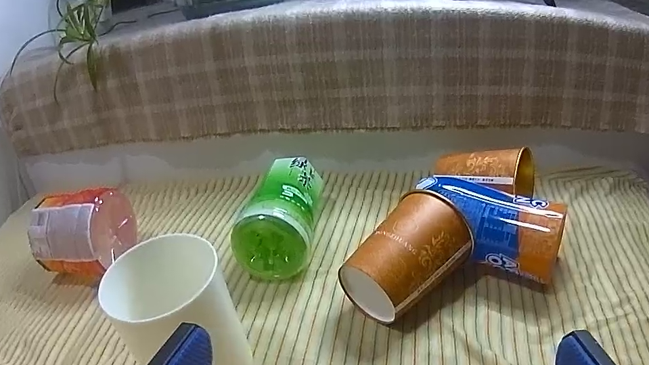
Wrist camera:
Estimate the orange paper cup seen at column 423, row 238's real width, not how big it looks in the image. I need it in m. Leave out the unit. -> 0.06
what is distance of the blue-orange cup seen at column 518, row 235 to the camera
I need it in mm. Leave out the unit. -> 293
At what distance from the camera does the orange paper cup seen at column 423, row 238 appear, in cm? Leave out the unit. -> 29
